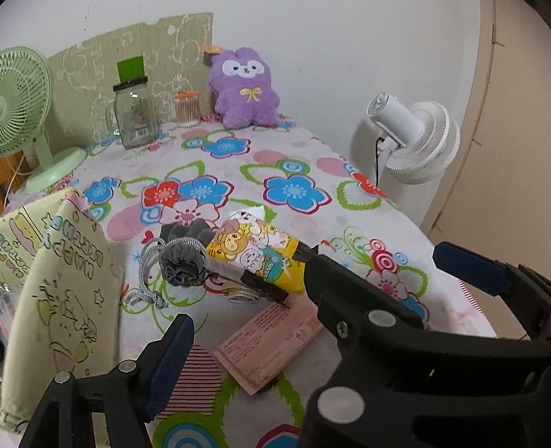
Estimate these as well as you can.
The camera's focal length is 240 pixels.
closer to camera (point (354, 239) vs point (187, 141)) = point (354, 239)
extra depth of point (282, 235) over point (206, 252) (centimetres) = 2.5
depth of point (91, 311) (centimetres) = 11.2
